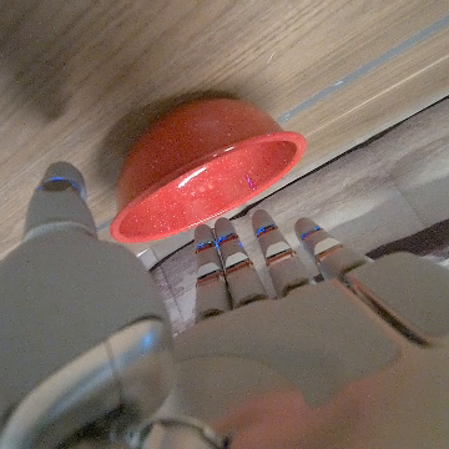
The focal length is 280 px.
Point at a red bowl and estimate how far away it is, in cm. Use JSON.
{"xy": [213, 151], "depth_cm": 14.6}
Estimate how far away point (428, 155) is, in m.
0.438
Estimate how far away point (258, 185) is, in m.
0.269
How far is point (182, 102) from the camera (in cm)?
18.7
